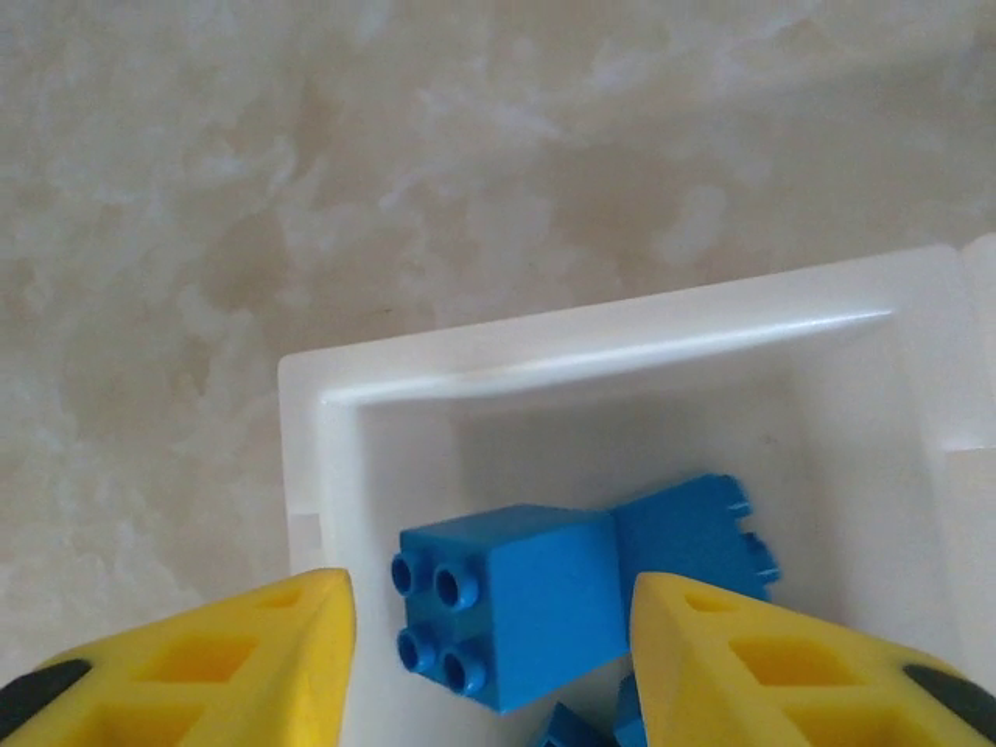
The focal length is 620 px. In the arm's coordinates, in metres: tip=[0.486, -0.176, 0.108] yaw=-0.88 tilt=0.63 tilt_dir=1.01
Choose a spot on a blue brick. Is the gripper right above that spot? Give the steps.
Blue brick: at (529, 599)
Spot straight below the gripper: (522, 574)
Offset right in the image ≈ 0.002 m
Offset up in the image ≈ -0.005 m
Image right, in the arm's axes = (cos(yaw), sin(yaw)) = (cos(-0.88), sin(-0.88)) = (0.637, -0.771)
Image up, in the arm's axes = (-sin(yaw), cos(yaw)) = (0.771, 0.637)
Move = offset right × image right + offset up × image up = 0.002 × (0.637, -0.771) + (-0.005) × (0.771, 0.637) = (-0.003, -0.005) m
Goal = tip + move = (0.486, -0.176) + (-0.003, -0.005) = (0.483, -0.181) m
Length of the move = √((-0.003)² + (-0.005)²) = 0.006 m
Lined up (within 0.02 m)? 0.006 < 0.02, so yes
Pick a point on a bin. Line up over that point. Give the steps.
Bin: at (592, 346)
Spot straight below the gripper: (522, 574)
Offset right in the image ≈ 0.016 m
Offset up in the image ≈ 0.041 m
Image right, in the arm's axes = (cos(yaw), sin(yaw)) = (cos(-0.88), sin(-0.88)) = (0.637, -0.771)
Image up, in the arm's axes = (-sin(yaw), cos(yaw)) = (0.771, 0.637)
Move = offset right × image right + offset up × image up = 0.016 × (0.637, -0.771) + 0.041 × (0.771, 0.637) = (0.042, 0.014) m
Goal = tip + move = (0.486, -0.176) + (0.042, 0.014) = (0.528, -0.162) m
Length of the move = √(0.042² + 0.014²) = 0.044 m
Already lined up (within 0.02 m)? 0.044 ≥ 0.02, so no
